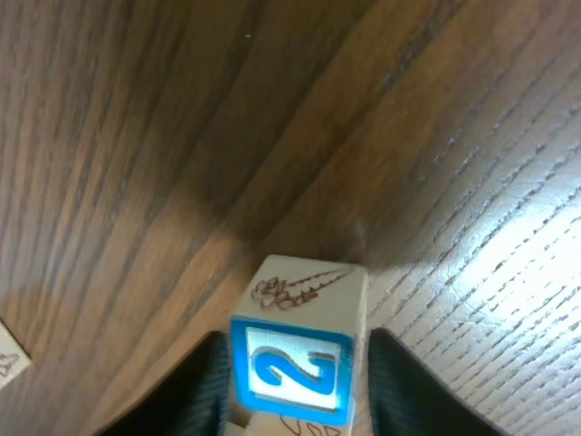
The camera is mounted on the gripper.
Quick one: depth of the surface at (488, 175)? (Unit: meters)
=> ~0.090m
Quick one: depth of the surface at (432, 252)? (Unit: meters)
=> ~0.102m
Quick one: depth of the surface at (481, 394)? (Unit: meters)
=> ~0.116m
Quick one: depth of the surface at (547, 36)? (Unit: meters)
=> ~0.076m
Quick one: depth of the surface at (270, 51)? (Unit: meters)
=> ~0.094m
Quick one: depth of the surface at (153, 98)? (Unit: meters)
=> ~0.109m
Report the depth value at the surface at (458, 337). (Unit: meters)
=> ~0.111m
